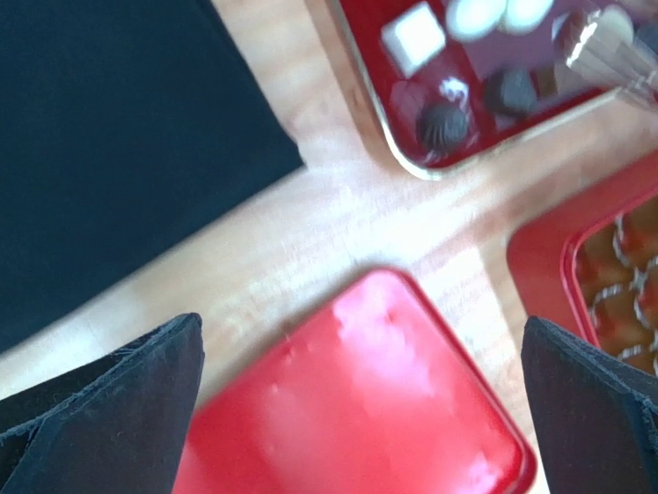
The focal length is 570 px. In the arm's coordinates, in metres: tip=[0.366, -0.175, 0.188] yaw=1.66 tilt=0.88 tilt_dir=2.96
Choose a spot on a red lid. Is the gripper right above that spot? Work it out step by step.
Red lid: pixel (358, 464)
Going straight down, the gripper lands at: (264, 282)
Error right in the image ~ 0.057 m
Error up in the image ~ -0.110 m
Image right, in the arm's axes = (cos(yaw), sin(yaw)) = (cos(1.66), sin(1.66)) = (-0.089, 0.996)
Image up, in the arm's axes = (-sin(yaw), cos(yaw)) = (-0.996, -0.089)
Move = error right * image right + error up * image up = 0.057 * (-0.089, 0.996) + (-0.110) * (-0.996, -0.089) = (0.104, 0.067) m
Goal = tip + move = (0.366, -0.175) + (0.104, 0.067) = (0.470, -0.108) m
Distance to move = sqrt(0.104**2 + 0.067**2) = 0.124 m
Lined up (within 0.02 m)? 0.124 >= 0.02, so no
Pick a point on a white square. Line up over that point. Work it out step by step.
White square: pixel (413, 35)
Going straight down, the gripper lands at: (264, 282)
Error right in the image ~ 0.076 m
Error up in the image ~ 0.136 m
Image right, in the arm's axes = (cos(yaw), sin(yaw)) = (cos(1.66), sin(1.66)) = (-0.089, 0.996)
Image up, in the arm's axes = (-sin(yaw), cos(yaw)) = (-0.996, -0.089)
Move = error right * image right + error up * image up = 0.076 * (-0.089, 0.996) + 0.136 * (-0.996, -0.089) = (-0.142, 0.064) m
Goal = tip + move = (0.366, -0.175) + (-0.142, 0.064) = (0.224, -0.111) m
Distance to move = sqrt((-0.142)**2 + 0.064**2) = 0.156 m
Lined up before the move (within 0.02 m)? 0.156 >= 0.02, so no
